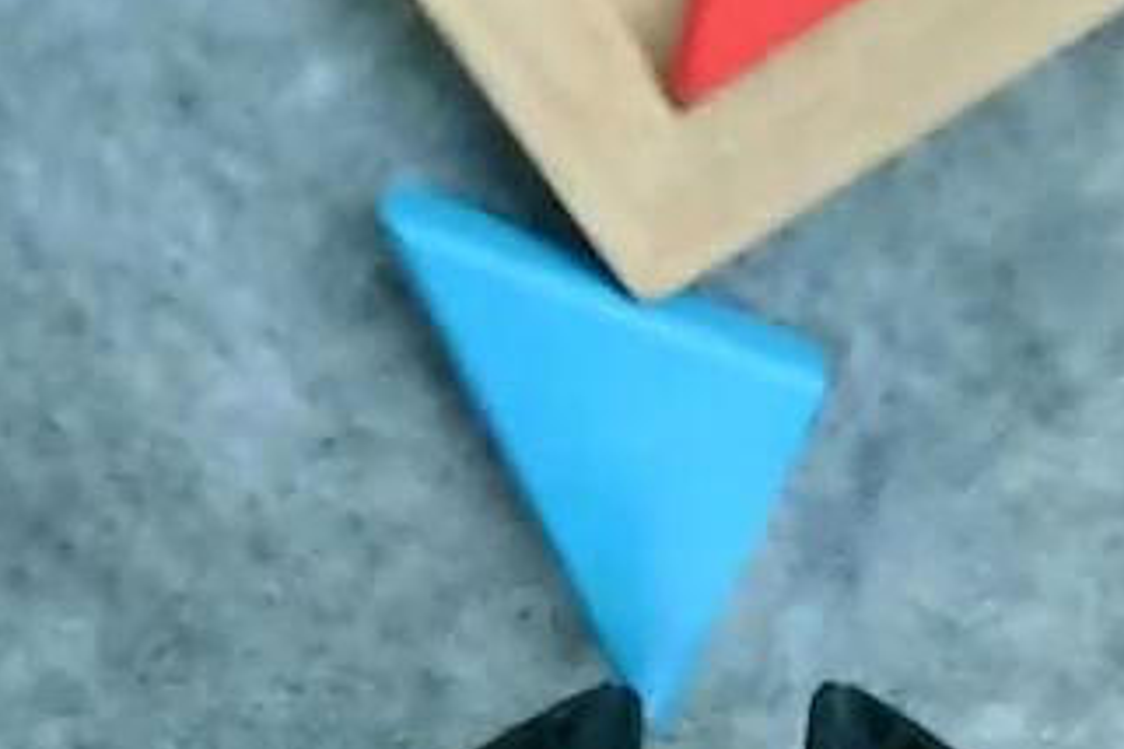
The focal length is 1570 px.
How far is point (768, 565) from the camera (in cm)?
13.1
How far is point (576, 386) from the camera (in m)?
0.116
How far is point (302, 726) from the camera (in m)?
0.139
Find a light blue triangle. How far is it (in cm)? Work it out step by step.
Position in the image: (625, 414)
Edges: (510, 466), (772, 326)
Size in pixels = sqrt((772 - 510)^2 + (466 - 326)^2) = 297 px
Actual size ≈ 2.2 cm
Depth = focal length * actual size / size in pixels = 1570 * 2.2 / 297 = 11.6 cm
